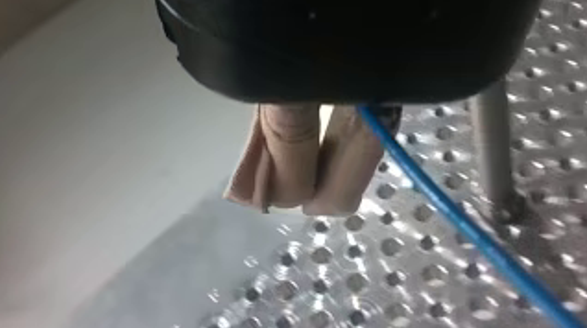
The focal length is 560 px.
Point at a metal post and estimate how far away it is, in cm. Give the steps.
Location: (488, 104)
Edges: (477, 153), (508, 149)
Apparent size = √((508 - 477)² + (153 - 149)²) = 31 px
Physical size ≈ 1.0 cm
Depth = focal length · physical size / apparent size = 560 · 1.0 / 31 = 18.1 cm
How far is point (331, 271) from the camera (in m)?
0.220
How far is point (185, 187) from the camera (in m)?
1.325
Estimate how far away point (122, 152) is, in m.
1.475
